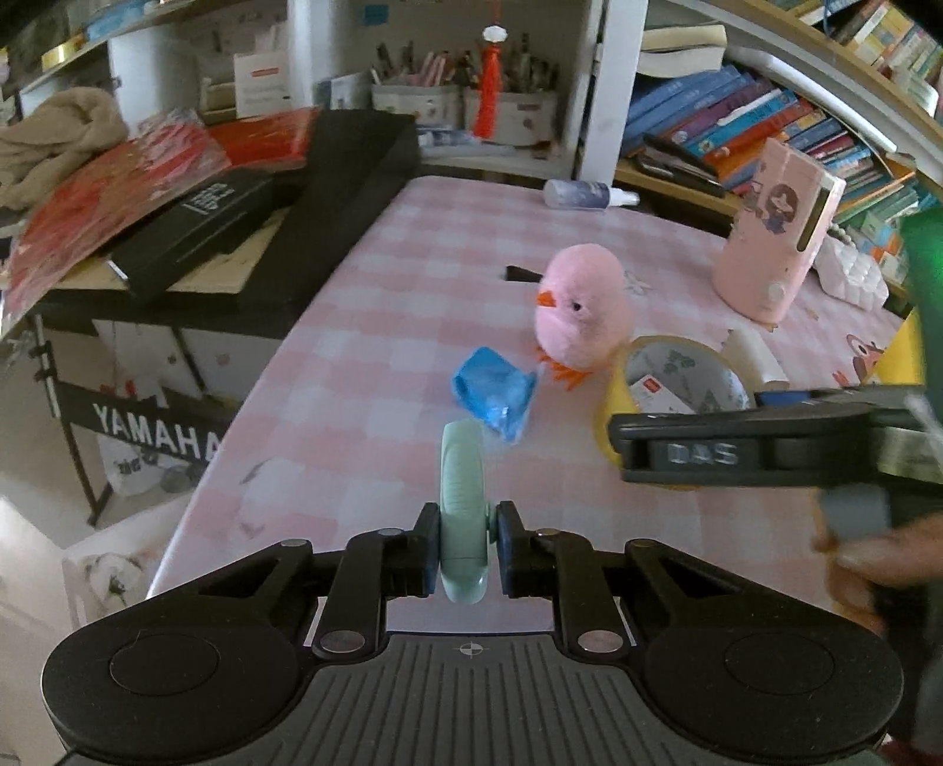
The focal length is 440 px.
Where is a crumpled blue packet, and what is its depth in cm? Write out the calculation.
Pixel: (494, 392)
Edge pixels: (455, 372), (528, 411)
Apparent size = sqrt((528 - 455)^2 + (411 - 372)^2) = 83 px
Physical size: about 4.4 cm
Depth = focal length * physical size / apparent size = 440 * 4.4 / 83 = 23.3 cm
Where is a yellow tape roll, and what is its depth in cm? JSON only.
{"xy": [678, 383], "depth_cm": 25.4}
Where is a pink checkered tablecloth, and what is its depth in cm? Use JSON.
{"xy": [378, 330], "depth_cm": 28.5}
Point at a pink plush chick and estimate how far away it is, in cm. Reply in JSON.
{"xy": [584, 313], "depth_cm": 21.8}
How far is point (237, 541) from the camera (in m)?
0.181
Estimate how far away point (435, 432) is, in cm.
23.5
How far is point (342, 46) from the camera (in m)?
0.509
